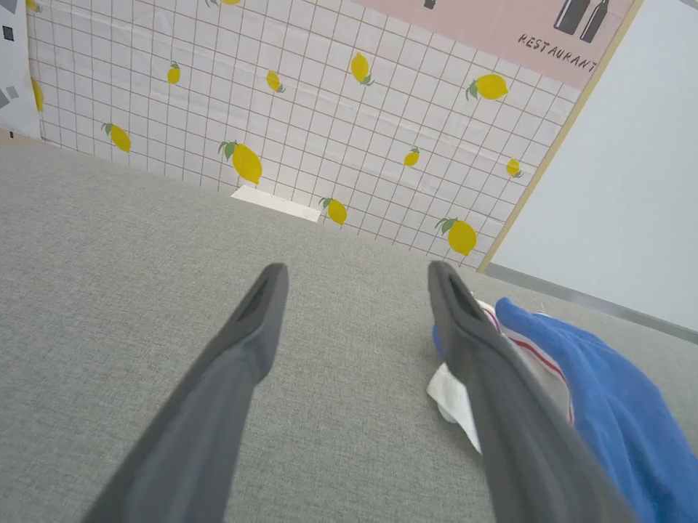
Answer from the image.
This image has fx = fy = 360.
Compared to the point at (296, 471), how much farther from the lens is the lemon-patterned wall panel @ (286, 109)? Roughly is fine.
About 633 millimetres
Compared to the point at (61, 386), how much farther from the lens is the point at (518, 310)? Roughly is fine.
About 105 millimetres
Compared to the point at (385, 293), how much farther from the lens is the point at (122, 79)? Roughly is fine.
About 481 millimetres
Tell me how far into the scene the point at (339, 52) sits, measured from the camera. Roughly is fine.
About 739 millimetres
